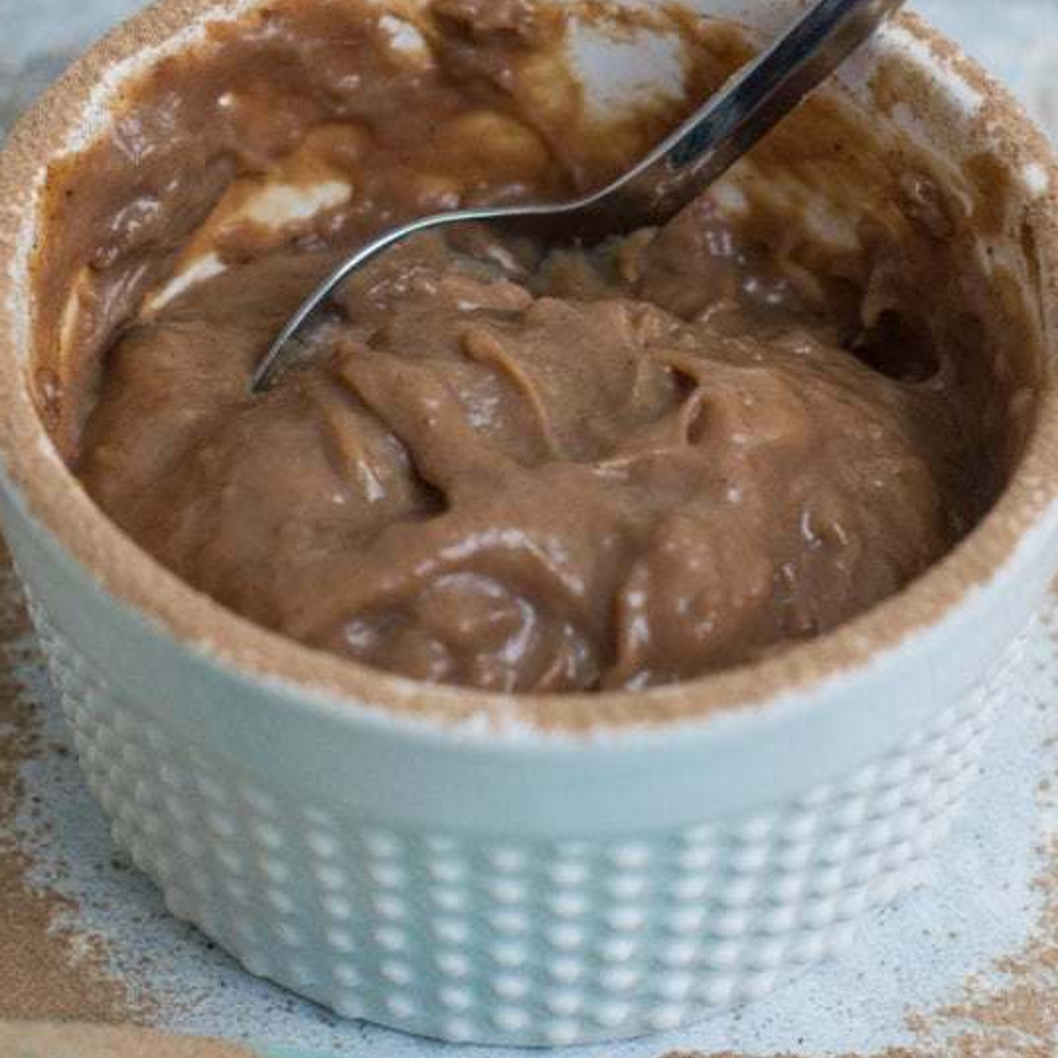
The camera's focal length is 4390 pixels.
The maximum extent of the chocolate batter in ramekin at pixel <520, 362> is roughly 8.3 cm.
